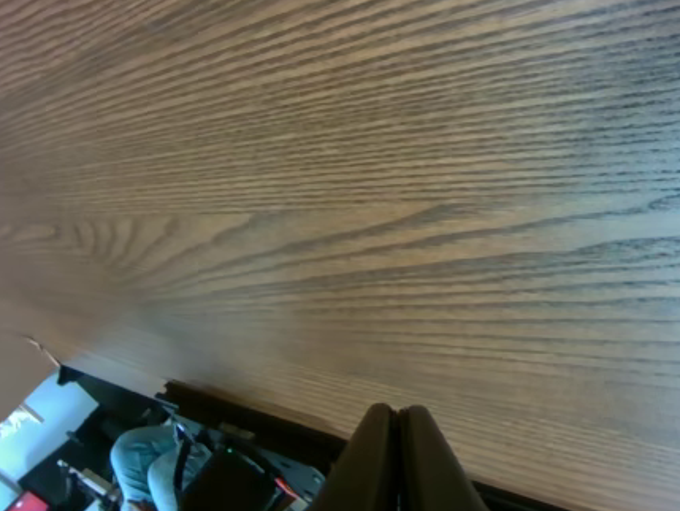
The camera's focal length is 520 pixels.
From the camera, how far is the spot at pixel (308, 38)? (Unit: millimeters)
166 millimeters
Figure out the depth difference between the spot at pixel (129, 105) and the closer spot at pixel (439, 300)
(Unit: millimeters)
37 millimeters
Give an estimate of the distance between the spot at pixel (129, 105) and the spot at pixel (439, 300). (Unit: millimeters)
171 millimeters
